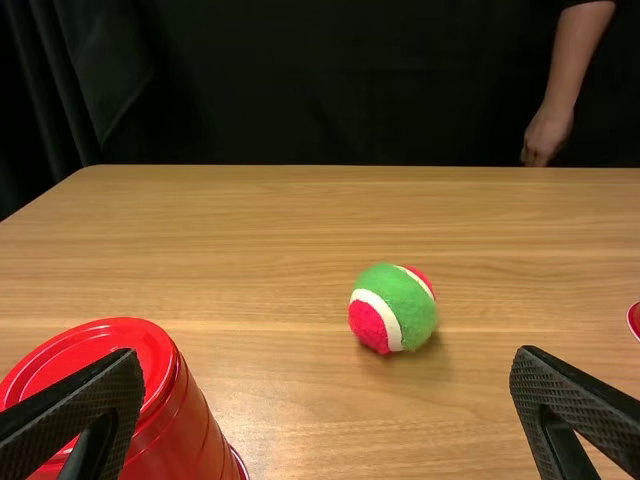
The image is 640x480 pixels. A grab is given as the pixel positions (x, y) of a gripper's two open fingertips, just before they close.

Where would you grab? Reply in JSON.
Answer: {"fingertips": [[335, 304], [452, 321]]}

